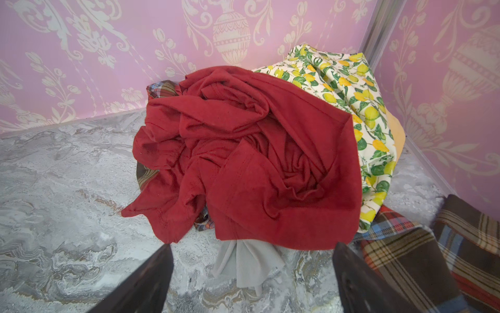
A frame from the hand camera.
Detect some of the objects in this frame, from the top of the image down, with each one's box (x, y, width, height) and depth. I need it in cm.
1. lemon print fabric: [254, 44, 142, 188]; 31.0 cm
2. red cloth: [122, 67, 240, 183]; 22.8 cm
3. brown plaid cloth: [136, 80, 79, 151]; 37.3 cm
4. brown plaid cloth: [355, 207, 114, 105]; 19.4 cm
5. gray cloth: [212, 239, 72, 57]; 22.0 cm

